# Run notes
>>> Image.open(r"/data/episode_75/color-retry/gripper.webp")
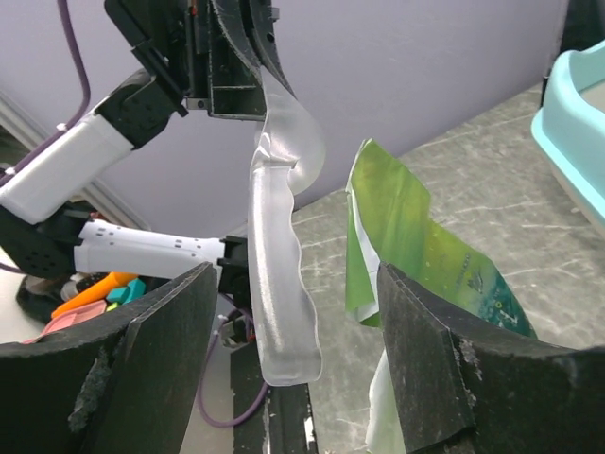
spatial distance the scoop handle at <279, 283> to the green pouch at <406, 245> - 13.4 cm
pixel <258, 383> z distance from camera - 54.6 cm
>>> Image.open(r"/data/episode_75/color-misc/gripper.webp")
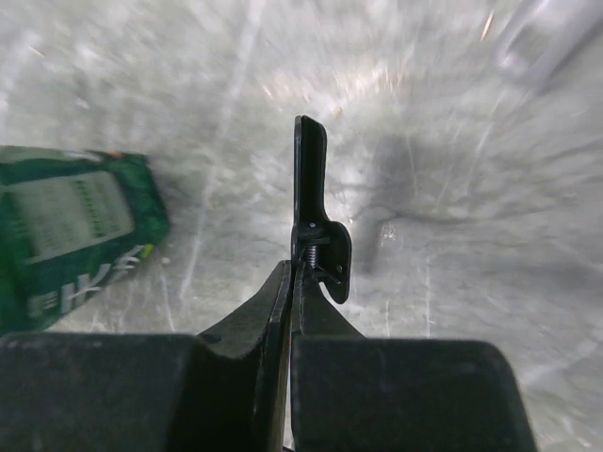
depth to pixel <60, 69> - 29.6 cm
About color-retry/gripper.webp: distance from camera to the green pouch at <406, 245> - 25.6 cm
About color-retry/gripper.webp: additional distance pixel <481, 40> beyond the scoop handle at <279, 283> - 57.0 cm
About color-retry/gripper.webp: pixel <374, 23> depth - 67.4 cm
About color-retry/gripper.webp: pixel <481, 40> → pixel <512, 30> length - 6.3 cm
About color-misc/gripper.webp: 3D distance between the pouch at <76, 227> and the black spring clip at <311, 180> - 16.4 cm
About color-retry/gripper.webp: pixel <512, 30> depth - 71.6 cm
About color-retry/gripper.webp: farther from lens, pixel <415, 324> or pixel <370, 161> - Pixel <370, 161>
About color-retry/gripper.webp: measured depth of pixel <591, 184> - 40.7 cm
